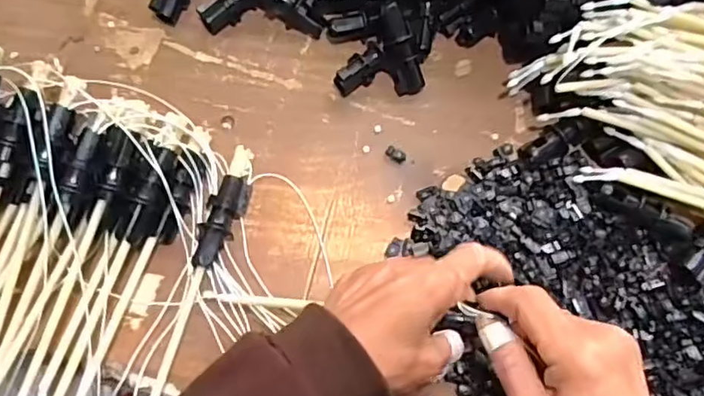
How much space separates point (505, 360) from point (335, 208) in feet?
0.561

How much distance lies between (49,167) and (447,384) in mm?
291

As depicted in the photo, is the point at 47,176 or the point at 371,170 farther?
the point at 371,170

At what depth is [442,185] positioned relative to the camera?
1.439ft

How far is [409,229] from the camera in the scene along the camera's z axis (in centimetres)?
42.6

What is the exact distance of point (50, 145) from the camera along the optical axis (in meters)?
0.375

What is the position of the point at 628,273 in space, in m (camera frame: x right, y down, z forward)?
(0.192, 0.052, 0.408)

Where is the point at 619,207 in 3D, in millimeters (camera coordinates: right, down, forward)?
(190, 6, 417)

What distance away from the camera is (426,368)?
30.8cm

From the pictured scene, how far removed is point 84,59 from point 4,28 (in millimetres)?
74

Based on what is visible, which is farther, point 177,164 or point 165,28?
point 165,28

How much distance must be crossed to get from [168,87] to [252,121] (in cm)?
7.1

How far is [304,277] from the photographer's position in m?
0.417

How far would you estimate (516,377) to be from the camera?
307mm

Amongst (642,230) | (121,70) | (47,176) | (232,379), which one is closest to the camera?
(232,379)

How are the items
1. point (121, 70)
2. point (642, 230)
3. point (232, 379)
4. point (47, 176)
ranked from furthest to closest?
point (121, 70) > point (642, 230) > point (47, 176) > point (232, 379)

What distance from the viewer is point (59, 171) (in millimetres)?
378

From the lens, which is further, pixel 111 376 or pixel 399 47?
pixel 399 47

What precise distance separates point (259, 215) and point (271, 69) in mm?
120

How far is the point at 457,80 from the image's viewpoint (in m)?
0.466

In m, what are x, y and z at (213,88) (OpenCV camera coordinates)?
(-0.107, -0.086, 0.460)

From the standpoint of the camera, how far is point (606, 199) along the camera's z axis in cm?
42.0

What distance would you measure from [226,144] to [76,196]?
0.108 metres
